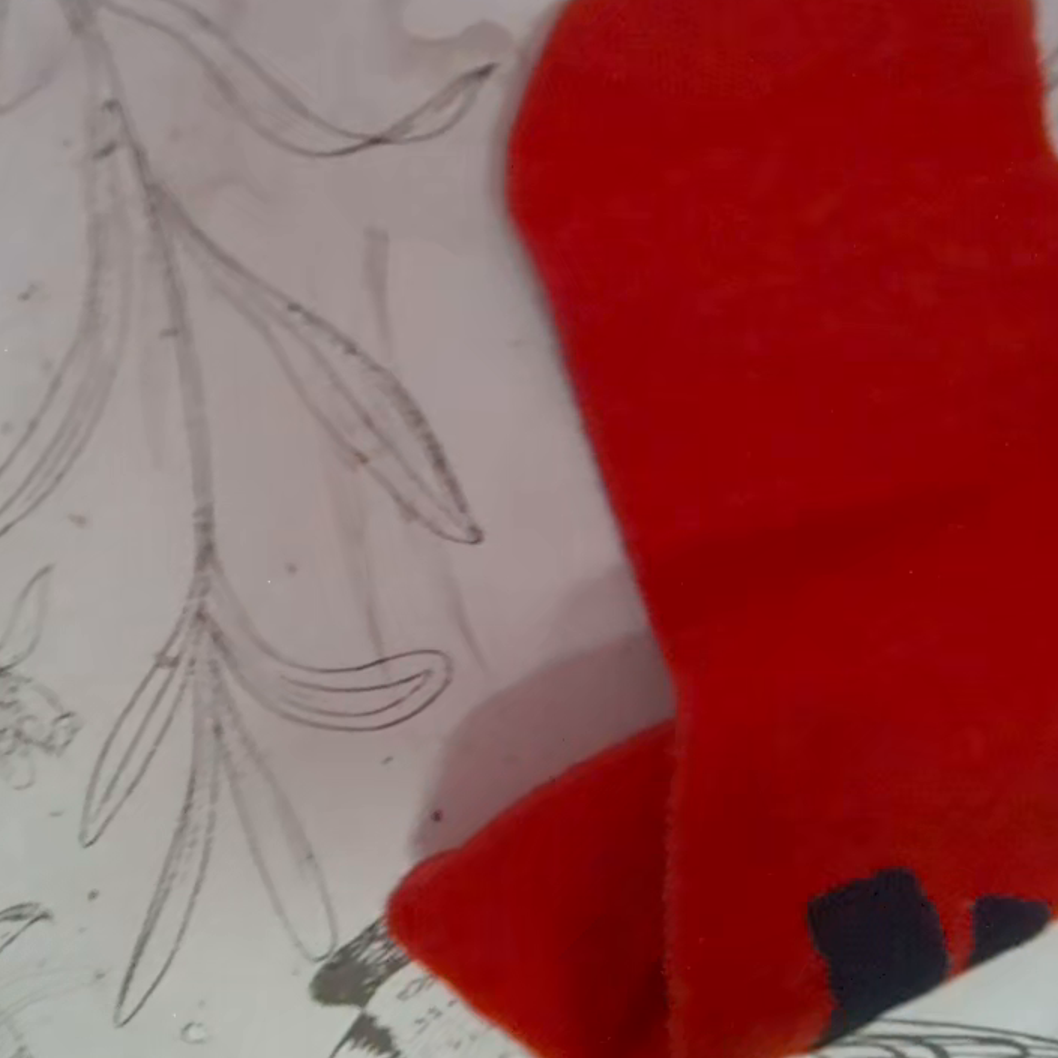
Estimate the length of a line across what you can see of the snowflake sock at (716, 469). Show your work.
Real size ≈ 14.0 cm
Edge pixels: (560, 17), (901, 1001)
Size in the image = √((901 - 560)² + (1001 - 17)²) = 1041 px
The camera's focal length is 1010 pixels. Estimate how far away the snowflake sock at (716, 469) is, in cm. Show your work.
Depth = focal length · real size / size in the image = 1010 · 14.0 / 1041 = 13.6 cm
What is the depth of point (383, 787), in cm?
16.9
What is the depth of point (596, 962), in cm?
13.0
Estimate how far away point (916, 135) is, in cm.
15.1
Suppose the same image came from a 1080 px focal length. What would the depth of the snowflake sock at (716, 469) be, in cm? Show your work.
Depth = focal length · real size / size in the image = 1080 · 14.0 / 1041 = 14.5 cm
